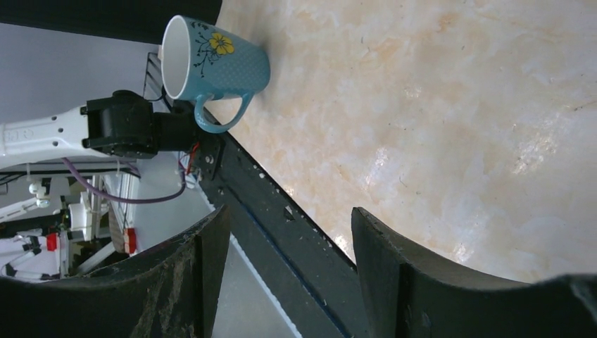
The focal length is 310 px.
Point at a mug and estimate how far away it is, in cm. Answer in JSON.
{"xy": [214, 65], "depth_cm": 30.2}
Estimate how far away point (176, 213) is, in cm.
60.1
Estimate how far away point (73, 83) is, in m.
0.636
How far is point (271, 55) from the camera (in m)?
0.361
